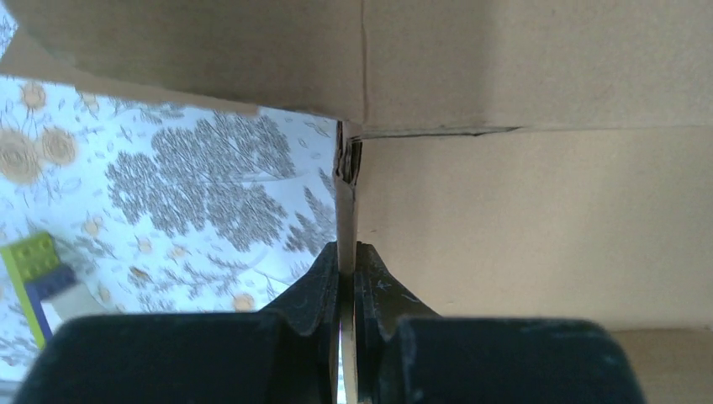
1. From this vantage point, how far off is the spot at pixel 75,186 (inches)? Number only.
11.2
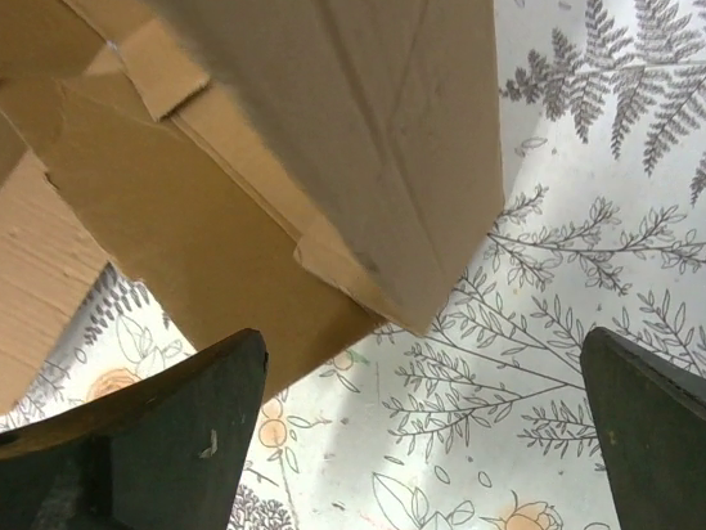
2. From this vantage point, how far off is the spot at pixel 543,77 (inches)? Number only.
8.1
